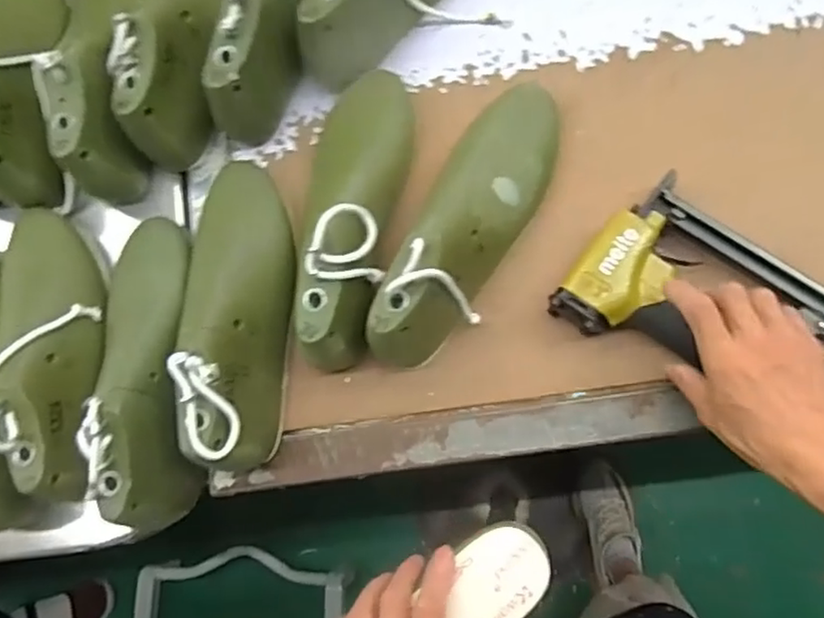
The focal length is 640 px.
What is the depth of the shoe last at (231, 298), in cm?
51.4
